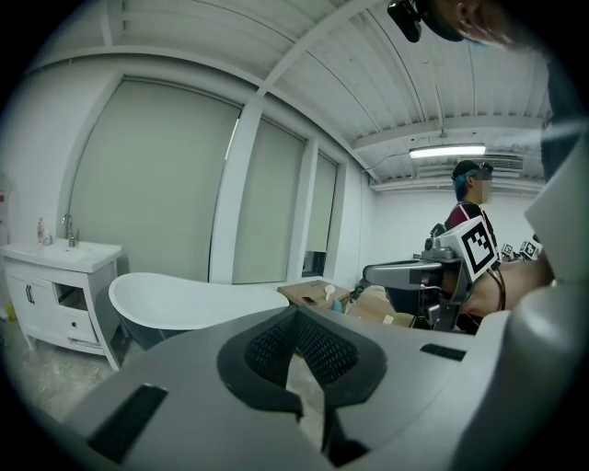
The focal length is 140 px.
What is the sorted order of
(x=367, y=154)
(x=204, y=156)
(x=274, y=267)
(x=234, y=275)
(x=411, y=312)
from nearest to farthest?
1. (x=411, y=312)
2. (x=204, y=156)
3. (x=234, y=275)
4. (x=274, y=267)
5. (x=367, y=154)

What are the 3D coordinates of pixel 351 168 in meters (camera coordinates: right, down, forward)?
(1.083, -1.285, 2.355)

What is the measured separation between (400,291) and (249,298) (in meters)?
1.30

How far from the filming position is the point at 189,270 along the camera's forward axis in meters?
1.15

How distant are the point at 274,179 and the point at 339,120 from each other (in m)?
1.35

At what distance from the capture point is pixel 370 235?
3.02 m

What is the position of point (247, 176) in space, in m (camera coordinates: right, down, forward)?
(-0.521, -0.685, 1.447)

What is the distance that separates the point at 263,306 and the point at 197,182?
1280 millimetres

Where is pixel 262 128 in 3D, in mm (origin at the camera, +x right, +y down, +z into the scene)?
(-385, -1365, 1463)

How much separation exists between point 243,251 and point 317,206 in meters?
1.32

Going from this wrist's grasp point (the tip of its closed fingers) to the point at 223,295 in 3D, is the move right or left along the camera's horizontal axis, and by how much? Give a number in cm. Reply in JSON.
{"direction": "left", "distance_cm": 65.4}

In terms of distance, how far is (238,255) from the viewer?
1493 mm

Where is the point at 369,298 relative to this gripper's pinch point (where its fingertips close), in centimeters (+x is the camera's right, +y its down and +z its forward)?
(68.2, 50.8, 100.2)

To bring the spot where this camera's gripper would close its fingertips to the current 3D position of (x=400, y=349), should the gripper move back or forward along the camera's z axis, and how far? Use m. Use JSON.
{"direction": "back", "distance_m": 0.059}

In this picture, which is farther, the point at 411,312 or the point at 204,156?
the point at 204,156

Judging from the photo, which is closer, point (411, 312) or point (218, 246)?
point (411, 312)

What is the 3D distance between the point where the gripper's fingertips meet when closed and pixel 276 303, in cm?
112.9

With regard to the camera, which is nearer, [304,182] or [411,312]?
[411,312]

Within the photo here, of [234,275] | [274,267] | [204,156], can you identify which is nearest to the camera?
[204,156]

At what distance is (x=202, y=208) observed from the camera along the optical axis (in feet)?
3.89

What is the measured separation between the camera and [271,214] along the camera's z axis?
1690 mm

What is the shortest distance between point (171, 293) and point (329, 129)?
262.8cm

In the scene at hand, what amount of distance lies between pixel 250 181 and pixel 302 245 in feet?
3.25

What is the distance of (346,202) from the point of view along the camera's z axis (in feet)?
7.60

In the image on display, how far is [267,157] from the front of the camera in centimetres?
156.0

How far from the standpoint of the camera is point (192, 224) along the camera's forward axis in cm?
114.2

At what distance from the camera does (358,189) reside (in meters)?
2.55
